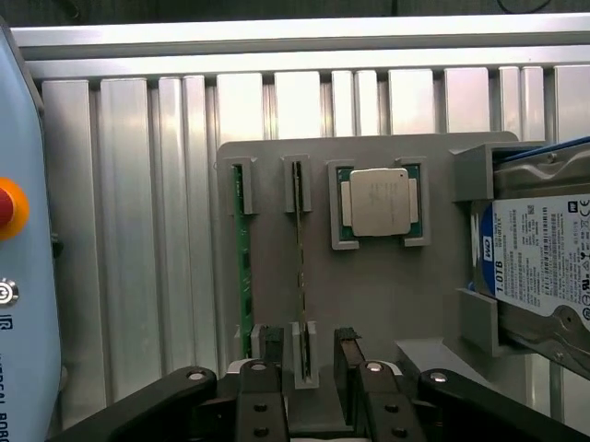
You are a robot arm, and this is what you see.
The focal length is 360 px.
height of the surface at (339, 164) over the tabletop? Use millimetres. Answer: 19 millimeters.
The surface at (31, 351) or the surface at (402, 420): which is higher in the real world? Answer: The surface at (402, 420).
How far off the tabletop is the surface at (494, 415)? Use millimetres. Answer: 172 millimeters.
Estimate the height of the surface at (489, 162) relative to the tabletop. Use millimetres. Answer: 46 millimeters.
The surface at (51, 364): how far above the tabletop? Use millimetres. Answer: 33 millimeters.
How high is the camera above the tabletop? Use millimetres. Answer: 254 millimeters.
